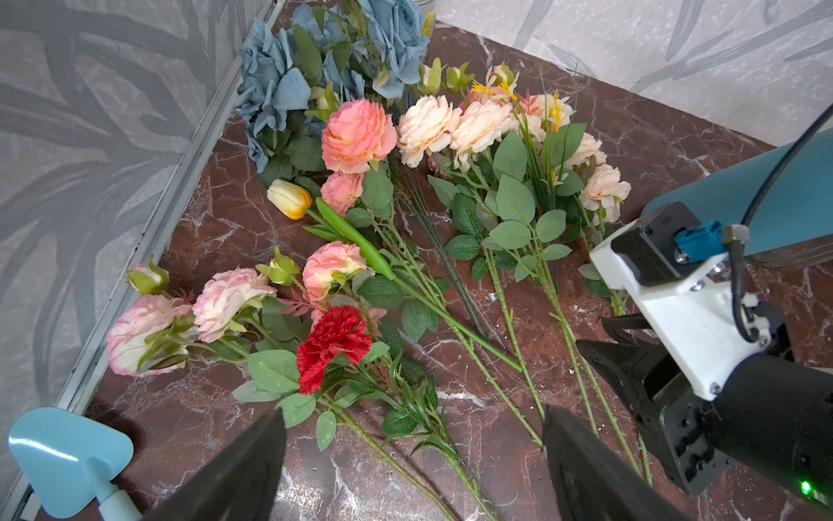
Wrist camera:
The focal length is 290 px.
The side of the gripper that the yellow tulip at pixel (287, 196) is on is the left.
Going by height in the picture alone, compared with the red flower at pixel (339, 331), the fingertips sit lower.
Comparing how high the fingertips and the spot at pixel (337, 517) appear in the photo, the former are higher.
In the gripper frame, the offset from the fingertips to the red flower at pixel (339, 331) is 6 cm left, 7 cm down and 13 cm forward.
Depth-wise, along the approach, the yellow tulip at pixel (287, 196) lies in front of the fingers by 23 cm.
